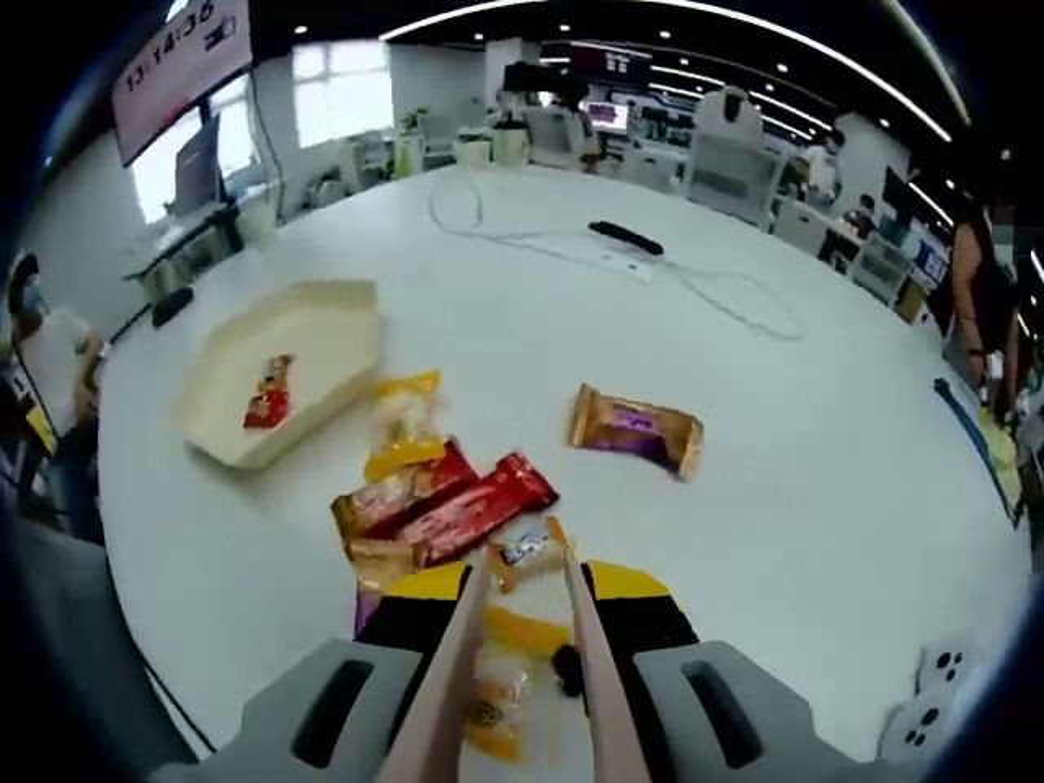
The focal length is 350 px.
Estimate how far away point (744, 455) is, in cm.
20.2
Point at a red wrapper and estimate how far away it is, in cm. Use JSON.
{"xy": [475, 508], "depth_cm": 16.2}
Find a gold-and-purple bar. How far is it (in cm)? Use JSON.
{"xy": [637, 433], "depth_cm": 19.5}
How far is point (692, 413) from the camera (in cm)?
22.6
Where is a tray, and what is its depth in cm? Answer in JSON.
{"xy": [327, 317], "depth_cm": 27.9}
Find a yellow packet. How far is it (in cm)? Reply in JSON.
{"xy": [498, 684], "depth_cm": 10.4}
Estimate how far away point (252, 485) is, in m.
0.168
